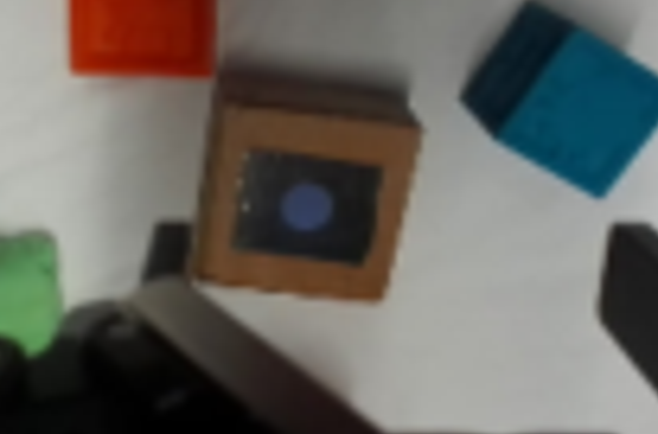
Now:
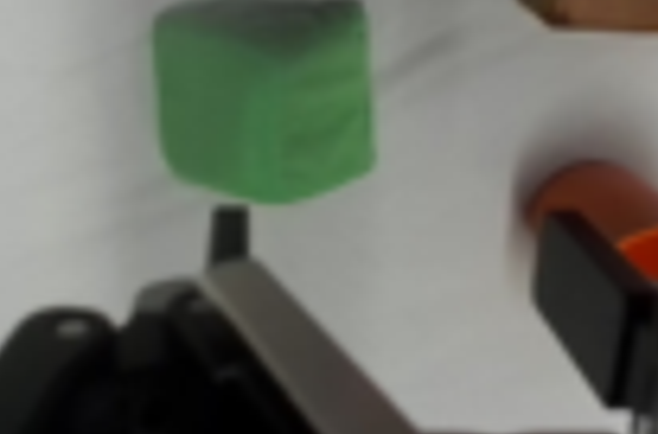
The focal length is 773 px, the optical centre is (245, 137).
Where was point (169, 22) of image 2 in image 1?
out of view
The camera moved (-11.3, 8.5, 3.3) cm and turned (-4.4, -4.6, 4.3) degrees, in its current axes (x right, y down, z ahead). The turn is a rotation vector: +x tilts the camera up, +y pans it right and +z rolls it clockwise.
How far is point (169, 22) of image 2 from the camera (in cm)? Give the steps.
In image 1: out of view, so can't triangulate
Estimated depth ≈ 34.9 cm
